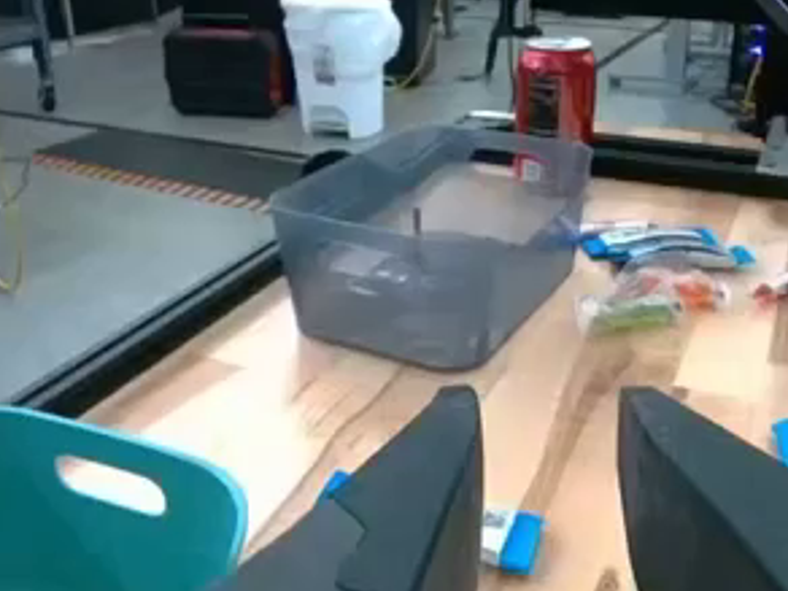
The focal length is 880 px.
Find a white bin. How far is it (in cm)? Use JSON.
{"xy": [341, 22], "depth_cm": 377.9}
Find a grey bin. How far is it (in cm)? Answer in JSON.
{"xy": [376, 249], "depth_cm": 46.0}
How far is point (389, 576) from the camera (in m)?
0.062
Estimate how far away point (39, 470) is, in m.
0.302
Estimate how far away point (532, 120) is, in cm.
72.4
